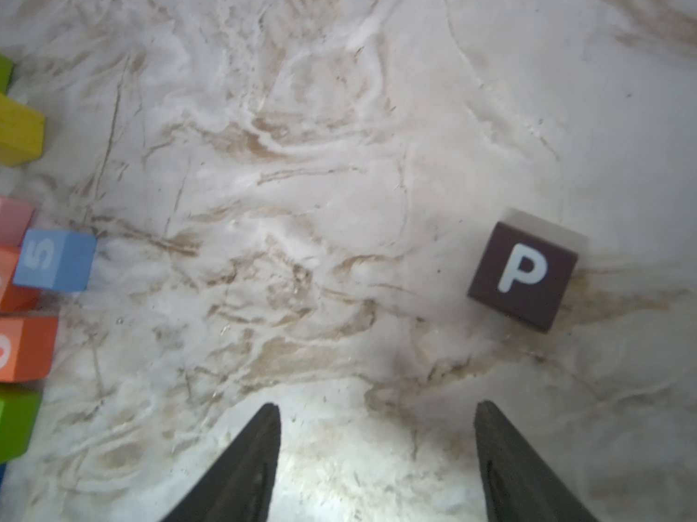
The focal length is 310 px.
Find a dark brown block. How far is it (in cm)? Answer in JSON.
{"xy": [520, 283], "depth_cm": 11.3}
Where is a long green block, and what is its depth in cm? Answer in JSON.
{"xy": [8, 408], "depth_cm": 15.5}
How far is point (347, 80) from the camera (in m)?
0.162
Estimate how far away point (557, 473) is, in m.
0.113
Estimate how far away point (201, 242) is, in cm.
16.3
